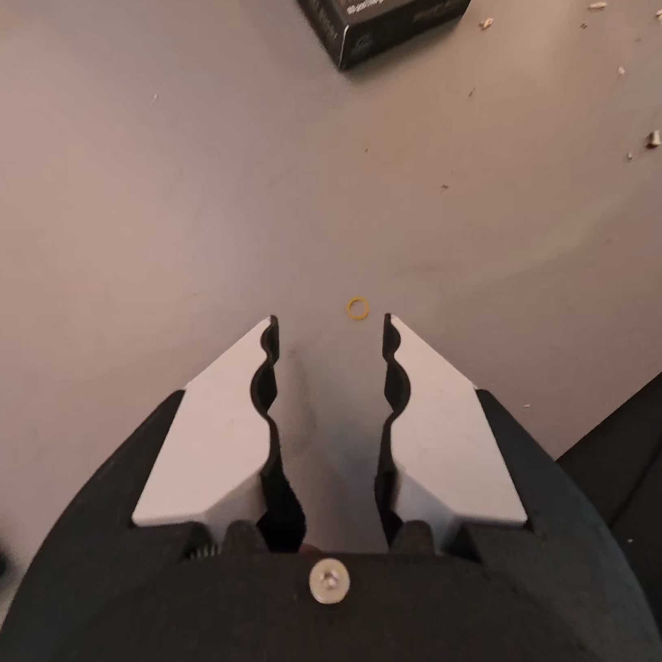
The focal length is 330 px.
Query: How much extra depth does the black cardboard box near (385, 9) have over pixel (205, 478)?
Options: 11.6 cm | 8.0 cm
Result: 11.6 cm
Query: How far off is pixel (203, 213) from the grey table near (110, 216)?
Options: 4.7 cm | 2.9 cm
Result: 4.7 cm
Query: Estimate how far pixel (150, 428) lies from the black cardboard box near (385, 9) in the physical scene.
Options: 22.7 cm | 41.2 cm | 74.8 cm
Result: 22.7 cm
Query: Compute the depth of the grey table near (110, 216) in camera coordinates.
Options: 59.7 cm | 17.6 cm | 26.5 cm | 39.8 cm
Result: 17.6 cm
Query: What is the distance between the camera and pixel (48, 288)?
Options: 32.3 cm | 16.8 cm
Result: 16.8 cm
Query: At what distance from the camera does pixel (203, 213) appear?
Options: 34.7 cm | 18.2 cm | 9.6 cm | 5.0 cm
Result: 18.2 cm
